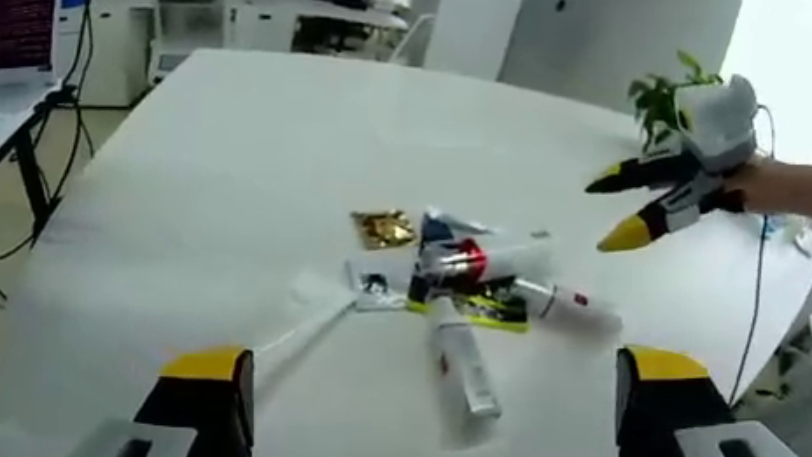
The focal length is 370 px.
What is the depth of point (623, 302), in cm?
39.2
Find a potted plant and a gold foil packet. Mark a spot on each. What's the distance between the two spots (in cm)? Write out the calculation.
Potted plant: pixel (651, 93), depth ≈ 96.7 cm
Gold foil packet: pixel (384, 230), depth ≈ 40.4 cm
Offset across the image ≈ 78.2 cm
Depth offset = 96.7 − 40.4 = 56.3 cm
Total distance = √(offset across the image² + depth offset²) = √(78.2² + 56.3²) = 96.4 cm
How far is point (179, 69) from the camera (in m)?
0.709
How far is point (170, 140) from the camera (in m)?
0.440
